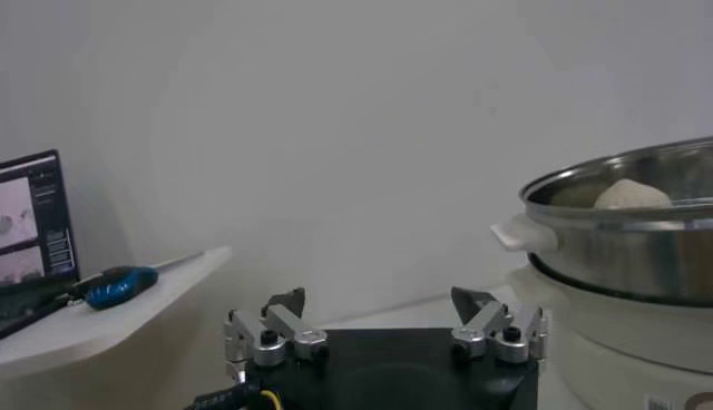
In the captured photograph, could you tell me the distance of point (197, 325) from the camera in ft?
2.480

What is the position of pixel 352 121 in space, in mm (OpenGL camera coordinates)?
(-14, 158, -670)

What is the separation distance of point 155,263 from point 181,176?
18.8 centimetres

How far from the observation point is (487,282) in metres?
0.697

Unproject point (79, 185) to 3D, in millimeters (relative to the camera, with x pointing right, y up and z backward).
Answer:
(-566, 46, -730)

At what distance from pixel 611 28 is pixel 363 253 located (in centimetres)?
57.6

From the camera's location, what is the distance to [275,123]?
682 mm

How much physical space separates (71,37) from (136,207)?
1.121 feet

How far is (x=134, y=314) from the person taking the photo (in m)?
0.373

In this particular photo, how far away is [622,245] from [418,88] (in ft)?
1.506

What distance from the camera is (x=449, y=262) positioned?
69.7cm

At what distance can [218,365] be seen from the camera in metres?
0.769

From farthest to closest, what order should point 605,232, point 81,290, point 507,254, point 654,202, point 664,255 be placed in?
point 507,254 > point 81,290 > point 654,202 > point 605,232 > point 664,255

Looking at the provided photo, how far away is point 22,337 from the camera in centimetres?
39.9

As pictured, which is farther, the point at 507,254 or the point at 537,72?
the point at 507,254

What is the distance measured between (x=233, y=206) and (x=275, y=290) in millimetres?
185

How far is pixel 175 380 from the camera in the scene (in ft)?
2.555

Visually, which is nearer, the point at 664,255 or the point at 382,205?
the point at 664,255

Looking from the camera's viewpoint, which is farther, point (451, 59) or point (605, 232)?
point (451, 59)

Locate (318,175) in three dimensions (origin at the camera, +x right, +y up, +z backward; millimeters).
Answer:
(-79, 62, -690)

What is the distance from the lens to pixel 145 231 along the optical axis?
732 millimetres

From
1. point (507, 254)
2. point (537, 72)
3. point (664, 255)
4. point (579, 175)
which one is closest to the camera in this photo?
point (664, 255)

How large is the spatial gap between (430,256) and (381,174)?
18.2cm
